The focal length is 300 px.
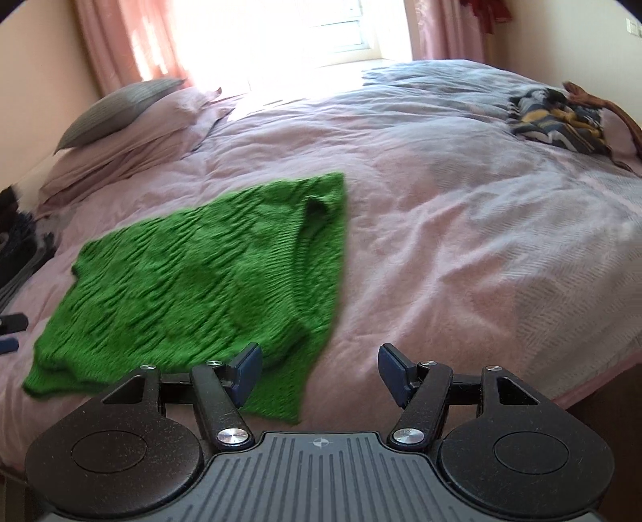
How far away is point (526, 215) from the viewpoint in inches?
10.02

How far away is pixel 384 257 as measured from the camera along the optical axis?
269 millimetres

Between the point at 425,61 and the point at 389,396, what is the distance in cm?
155.3

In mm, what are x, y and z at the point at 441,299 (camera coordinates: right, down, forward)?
(89, 15, 209)

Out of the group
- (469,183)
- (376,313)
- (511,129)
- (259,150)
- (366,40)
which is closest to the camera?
(376,313)

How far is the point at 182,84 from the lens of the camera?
91.7cm

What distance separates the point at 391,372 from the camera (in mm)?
112

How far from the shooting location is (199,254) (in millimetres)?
276

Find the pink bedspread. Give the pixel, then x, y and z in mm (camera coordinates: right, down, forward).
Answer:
(441, 240), at (113, -37, 264)

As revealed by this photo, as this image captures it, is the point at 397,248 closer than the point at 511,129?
Yes

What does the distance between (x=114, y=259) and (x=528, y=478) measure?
1.381 ft

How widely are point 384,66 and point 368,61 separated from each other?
1331mm

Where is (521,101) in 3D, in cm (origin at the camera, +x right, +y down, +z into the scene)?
(45.4, -40.4, 47.2)

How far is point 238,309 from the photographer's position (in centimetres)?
22.4

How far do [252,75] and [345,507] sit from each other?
7.066ft

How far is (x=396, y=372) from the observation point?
4.19 inches

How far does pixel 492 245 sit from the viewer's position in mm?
236

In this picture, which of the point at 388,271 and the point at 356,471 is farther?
the point at 388,271
